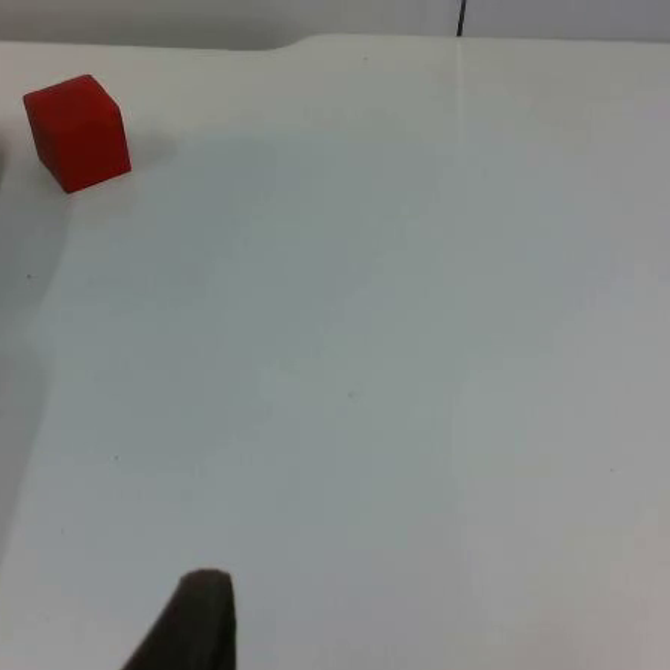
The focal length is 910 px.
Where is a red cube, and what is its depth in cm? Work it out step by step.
Pixel: (76, 133)
Endpoints: (62, 83), (97, 184)
Size in the image = √((97 - 62)² + (184 - 83)²) = 107 px
Physical size ≈ 6.8 cm
Depth = focal length × physical size / size in the image = 910 × 6.8 / 107 = 57.8 cm
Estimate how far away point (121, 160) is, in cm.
61.4
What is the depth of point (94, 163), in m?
0.603
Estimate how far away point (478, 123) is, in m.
0.655
